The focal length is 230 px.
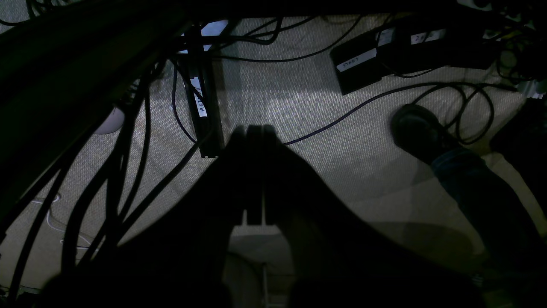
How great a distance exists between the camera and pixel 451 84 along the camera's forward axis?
441 millimetres

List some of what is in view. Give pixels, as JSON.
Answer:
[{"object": "labelled black box", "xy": [356, 68]}]
